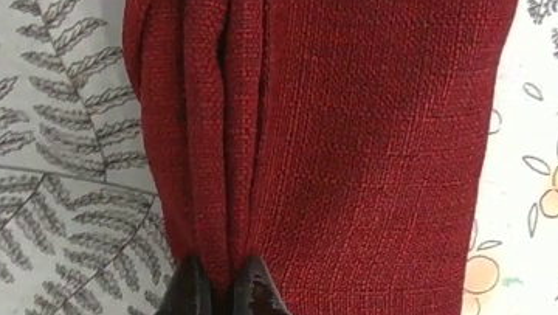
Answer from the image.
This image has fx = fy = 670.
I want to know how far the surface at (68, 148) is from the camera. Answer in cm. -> 13.9 cm
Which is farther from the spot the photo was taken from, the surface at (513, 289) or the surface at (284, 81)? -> The surface at (513, 289)
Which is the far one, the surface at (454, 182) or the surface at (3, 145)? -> The surface at (454, 182)
